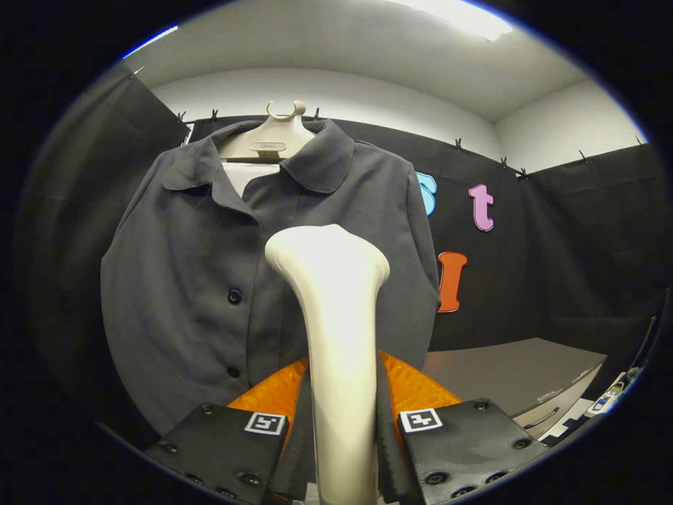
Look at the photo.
Out of the spot at (224, 189) and the spot at (536, 299), which is closer in? Reply in plain English.

I'd say the spot at (224, 189).

What's the distance from my viewpoint to the spot at (508, 334)? Reply in plain English.

Roughly 40.5 in from the viewpoint.

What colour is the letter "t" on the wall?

The letter "t" is pinkish purple.

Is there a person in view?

No, nobody is visible.

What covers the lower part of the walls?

Black fabric, held by clips

